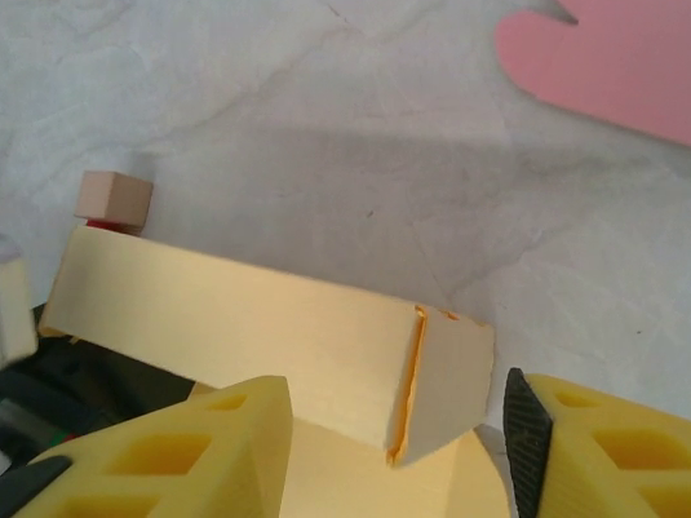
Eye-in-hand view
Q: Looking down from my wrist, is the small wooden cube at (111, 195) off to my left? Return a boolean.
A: true
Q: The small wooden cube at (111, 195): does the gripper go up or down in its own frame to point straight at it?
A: down
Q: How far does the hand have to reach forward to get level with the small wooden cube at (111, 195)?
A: 21 cm
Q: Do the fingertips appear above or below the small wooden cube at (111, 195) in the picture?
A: below
